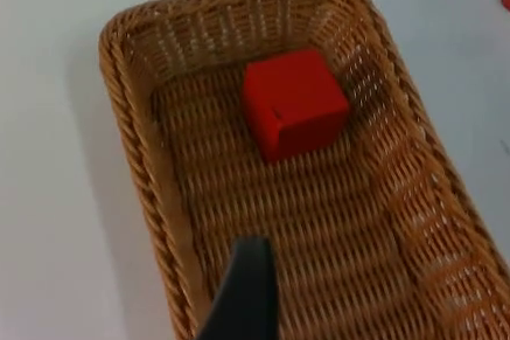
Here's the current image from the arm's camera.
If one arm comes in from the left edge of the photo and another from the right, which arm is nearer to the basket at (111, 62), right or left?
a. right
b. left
b

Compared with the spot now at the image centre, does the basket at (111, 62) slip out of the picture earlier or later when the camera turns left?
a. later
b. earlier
a

